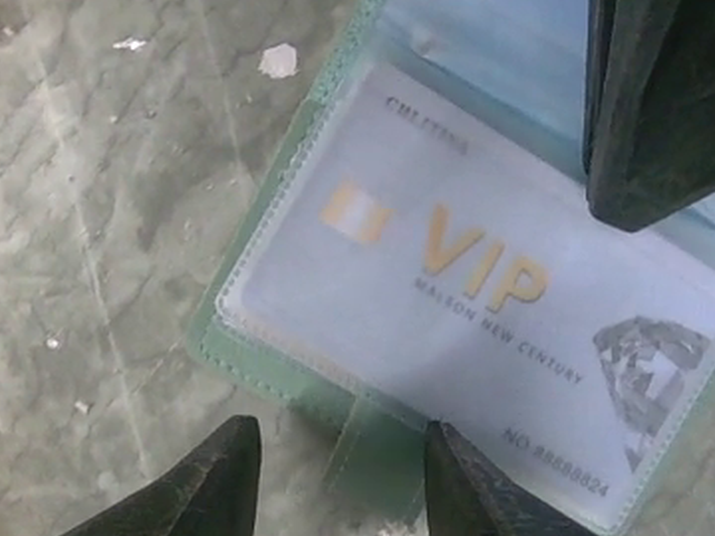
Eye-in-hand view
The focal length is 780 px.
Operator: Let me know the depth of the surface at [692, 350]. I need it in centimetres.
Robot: 15.7cm
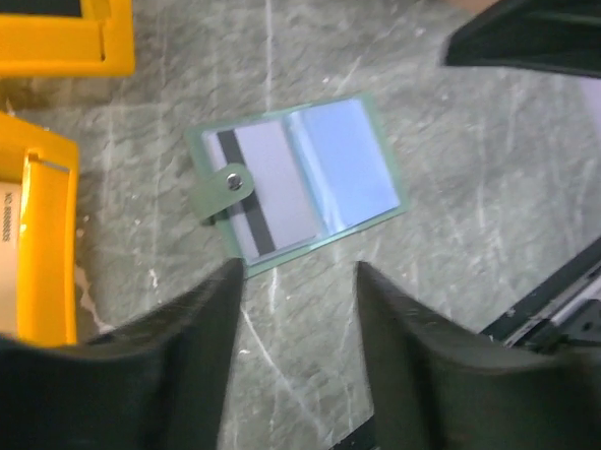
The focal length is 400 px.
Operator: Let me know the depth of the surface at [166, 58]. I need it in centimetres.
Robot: 26.0cm
